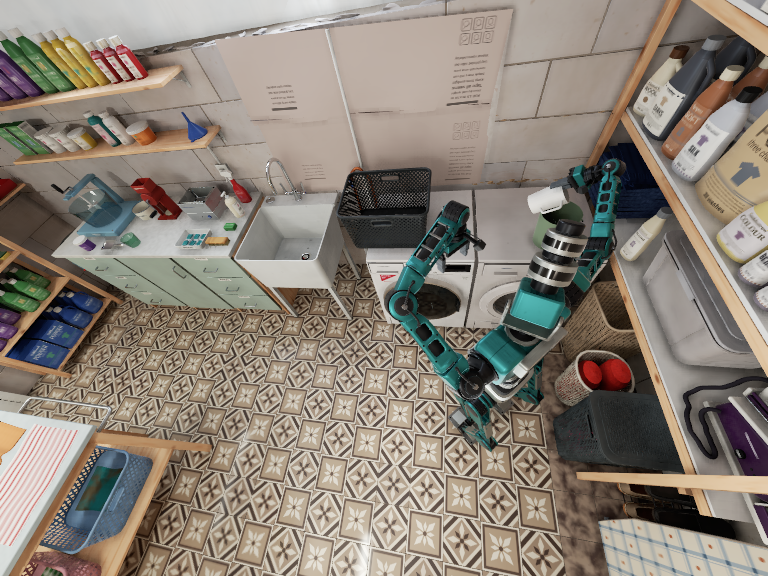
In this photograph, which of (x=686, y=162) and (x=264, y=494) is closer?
(x=686, y=162)

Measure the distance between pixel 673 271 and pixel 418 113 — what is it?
130.4 cm

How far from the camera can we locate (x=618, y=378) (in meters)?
1.410

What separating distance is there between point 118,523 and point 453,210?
90.94 inches

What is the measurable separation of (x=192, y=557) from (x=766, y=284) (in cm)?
286.3

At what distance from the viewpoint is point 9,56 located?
1412 mm

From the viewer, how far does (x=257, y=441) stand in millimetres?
1977

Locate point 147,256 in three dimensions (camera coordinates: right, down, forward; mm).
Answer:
(-1590, -212, 1894)

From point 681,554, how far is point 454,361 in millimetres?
1284

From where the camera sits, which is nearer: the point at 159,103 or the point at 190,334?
the point at 159,103

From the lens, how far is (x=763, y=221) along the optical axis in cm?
74.5

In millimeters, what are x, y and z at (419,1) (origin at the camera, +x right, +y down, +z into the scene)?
(148, -1196, 1176)

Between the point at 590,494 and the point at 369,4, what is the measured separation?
2691 millimetres

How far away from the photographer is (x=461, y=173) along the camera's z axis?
1.727m

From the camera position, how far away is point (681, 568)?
1074mm

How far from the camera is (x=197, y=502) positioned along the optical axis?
6.019 ft

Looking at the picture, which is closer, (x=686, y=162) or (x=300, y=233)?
(x=686, y=162)

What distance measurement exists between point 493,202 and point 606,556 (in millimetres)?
1917

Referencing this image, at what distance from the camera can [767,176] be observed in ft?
2.557

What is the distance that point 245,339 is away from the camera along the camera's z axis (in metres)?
2.442

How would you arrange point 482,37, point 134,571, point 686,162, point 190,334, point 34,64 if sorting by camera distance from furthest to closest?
1. point 190,334
2. point 134,571
3. point 34,64
4. point 482,37
5. point 686,162

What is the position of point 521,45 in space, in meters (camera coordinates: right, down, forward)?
(0.580, -1.023, 1.189)

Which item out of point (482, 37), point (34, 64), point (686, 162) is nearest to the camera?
point (686, 162)
